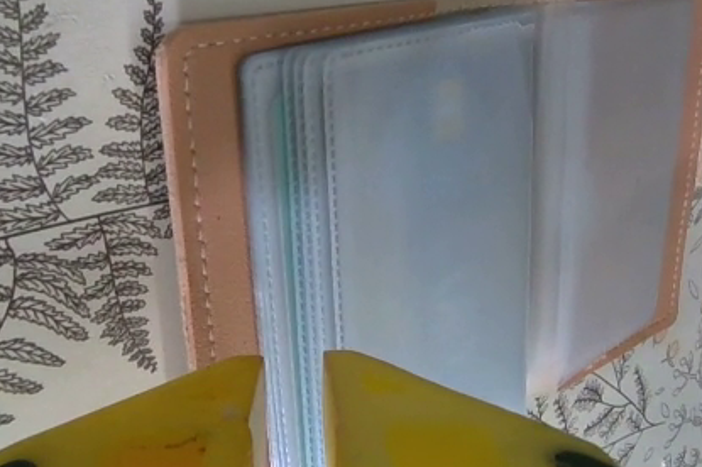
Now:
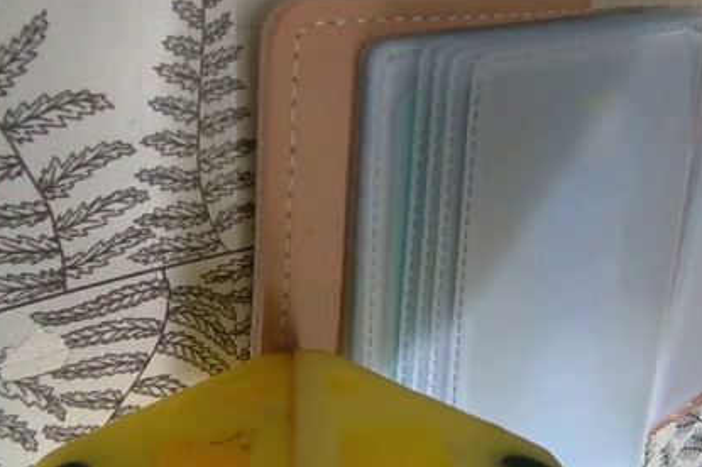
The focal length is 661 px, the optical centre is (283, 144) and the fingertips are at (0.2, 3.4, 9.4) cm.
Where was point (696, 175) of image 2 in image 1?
[543, 145]
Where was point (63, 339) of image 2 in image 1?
out of view
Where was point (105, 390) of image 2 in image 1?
out of view
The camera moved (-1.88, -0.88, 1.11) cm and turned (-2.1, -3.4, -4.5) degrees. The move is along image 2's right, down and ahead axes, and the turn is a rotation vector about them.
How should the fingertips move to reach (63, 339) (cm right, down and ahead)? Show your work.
Match in image 1: out of view, so can't triangulate
Estimated depth ≈ 7.8 cm
Right of the camera = (x − centre x) × depth / focal length = (63 − 283) × 7.8 / 661 = -2.6 cm
Down from the camera = (y − centre y) × depth / focal length = (339 − 144) × 7.8 / 661 = 2.3 cm
Offset = (right, down, depth) − fingertips = (-2.6, 2.3, 7.8) − (0.2, 3.4, 9.4) = (-2.8, -1.1, -1.6) cm
Is that point where the fingertips would close? maybe
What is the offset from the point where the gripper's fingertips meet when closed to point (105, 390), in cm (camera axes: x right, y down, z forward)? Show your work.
Match in image 1: out of view, so can't triangulate
Estimated depth ≈ 8.3 cm
Right of the camera = (x − centre x) × depth / focal length = (105 − 283) × 8.3 / 661 = -2.2 cm
Down from the camera = (y − centre y) × depth / focal length = (390 − 144) × 8.3 / 661 = 3.1 cm
Offset = (right, down, depth) − fingertips = (-2.2, 3.1, 8.3) − (0.2, 3.4, 9.4) = (-2.4, -0.3, -1.1) cm
Is that point where the fingertips would close? maybe
